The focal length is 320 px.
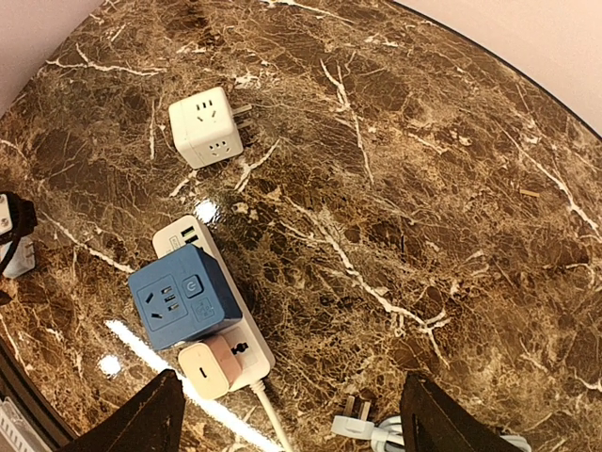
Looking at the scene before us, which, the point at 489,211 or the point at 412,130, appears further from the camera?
the point at 412,130

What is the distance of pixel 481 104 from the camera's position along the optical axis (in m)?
0.33

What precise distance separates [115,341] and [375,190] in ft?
1.02

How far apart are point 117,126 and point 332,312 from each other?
0.33m

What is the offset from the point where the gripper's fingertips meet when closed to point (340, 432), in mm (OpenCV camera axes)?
(42, 126, 145)

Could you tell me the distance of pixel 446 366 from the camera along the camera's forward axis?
0.27 m

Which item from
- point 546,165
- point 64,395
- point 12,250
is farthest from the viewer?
point 546,165

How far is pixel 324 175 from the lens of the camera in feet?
1.04

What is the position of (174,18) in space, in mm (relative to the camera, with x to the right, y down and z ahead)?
(-178, -315, 396)

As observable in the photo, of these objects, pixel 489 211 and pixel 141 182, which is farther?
pixel 141 182

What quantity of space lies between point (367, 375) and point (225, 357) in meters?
0.13

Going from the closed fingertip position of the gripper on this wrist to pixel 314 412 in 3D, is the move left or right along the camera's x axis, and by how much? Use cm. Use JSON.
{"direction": "right", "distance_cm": 2.0}

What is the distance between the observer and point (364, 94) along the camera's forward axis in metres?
0.34

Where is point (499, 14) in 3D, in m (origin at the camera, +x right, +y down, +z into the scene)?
(0.282, -0.288, 0.308)

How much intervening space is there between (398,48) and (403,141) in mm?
143

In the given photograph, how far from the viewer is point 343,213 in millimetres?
308

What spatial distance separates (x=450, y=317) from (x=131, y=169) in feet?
1.23

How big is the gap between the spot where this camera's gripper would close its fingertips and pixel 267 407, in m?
0.19

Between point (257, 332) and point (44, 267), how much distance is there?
0.28 meters

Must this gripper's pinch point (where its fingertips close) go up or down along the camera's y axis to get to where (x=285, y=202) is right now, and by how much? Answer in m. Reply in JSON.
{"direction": "up", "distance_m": 0.075}

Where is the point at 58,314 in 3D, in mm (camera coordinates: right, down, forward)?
(-271, 102, 297)

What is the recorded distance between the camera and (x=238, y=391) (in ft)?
0.89

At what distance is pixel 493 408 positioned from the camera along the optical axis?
249mm

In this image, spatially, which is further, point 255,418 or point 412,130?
point 412,130

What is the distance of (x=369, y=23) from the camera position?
1.213 feet

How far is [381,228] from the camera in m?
0.30

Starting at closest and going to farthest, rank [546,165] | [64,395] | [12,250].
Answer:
[12,250], [64,395], [546,165]
